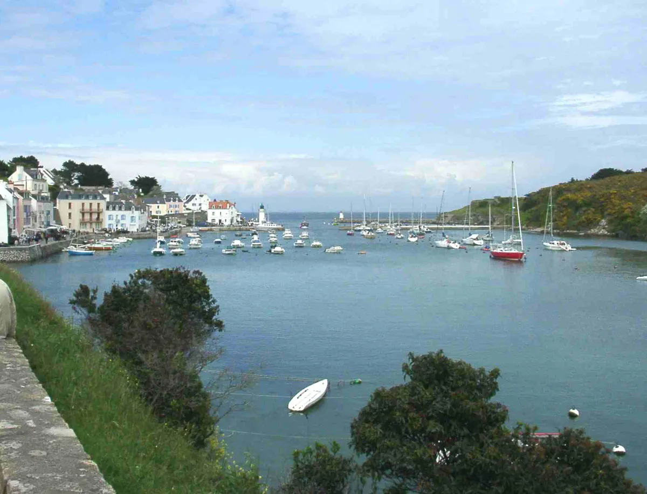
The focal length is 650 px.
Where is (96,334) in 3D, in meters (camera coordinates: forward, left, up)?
(14.50, 5.07, -1.96)

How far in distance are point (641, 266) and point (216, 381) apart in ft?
183

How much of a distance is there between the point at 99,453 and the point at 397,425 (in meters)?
5.63

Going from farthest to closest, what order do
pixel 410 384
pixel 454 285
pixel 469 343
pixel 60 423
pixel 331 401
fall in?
pixel 454 285 → pixel 469 343 → pixel 331 401 → pixel 410 384 → pixel 60 423

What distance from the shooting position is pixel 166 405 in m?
10.0

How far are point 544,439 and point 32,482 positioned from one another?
26.5 ft

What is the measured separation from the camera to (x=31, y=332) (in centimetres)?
962

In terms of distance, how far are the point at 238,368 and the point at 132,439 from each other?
1735cm

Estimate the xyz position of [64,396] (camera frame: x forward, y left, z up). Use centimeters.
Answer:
(703, 280, -162)

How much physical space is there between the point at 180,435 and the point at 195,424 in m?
0.90

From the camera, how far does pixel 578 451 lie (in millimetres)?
8977

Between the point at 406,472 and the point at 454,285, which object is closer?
the point at 406,472

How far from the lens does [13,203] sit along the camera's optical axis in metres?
67.9

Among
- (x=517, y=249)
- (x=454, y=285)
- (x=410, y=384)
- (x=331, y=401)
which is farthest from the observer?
(x=517, y=249)

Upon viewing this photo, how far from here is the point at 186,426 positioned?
9422 millimetres

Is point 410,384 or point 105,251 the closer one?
point 410,384

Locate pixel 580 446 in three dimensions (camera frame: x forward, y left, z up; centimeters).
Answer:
(899, -356, -277)

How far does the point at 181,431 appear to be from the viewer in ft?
30.5

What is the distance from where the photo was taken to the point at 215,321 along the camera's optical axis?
17.5 m

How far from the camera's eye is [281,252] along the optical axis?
7912 cm

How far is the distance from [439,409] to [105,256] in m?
65.6

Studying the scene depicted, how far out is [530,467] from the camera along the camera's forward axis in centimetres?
874

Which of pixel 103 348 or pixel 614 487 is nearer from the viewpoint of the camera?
pixel 614 487
